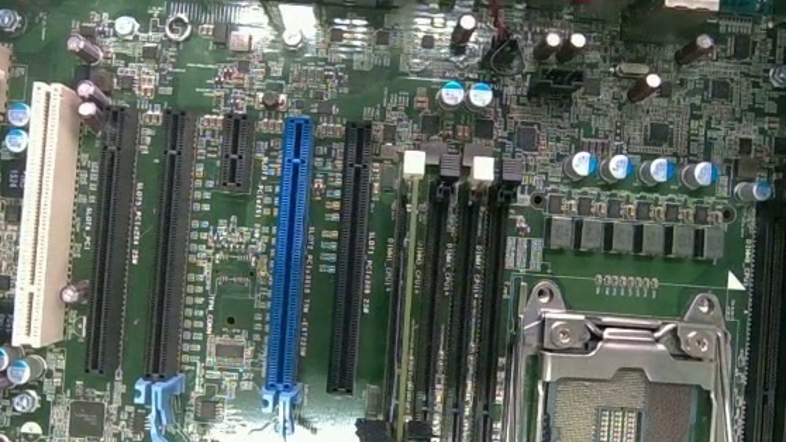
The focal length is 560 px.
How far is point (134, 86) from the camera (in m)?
0.192
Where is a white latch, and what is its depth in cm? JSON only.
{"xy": [412, 163], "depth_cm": 17.3}
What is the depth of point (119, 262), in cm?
18.9
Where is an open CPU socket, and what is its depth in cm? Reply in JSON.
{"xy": [623, 424], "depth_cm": 18.7}
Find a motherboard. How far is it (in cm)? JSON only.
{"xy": [221, 311], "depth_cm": 19.0}
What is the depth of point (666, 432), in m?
0.187
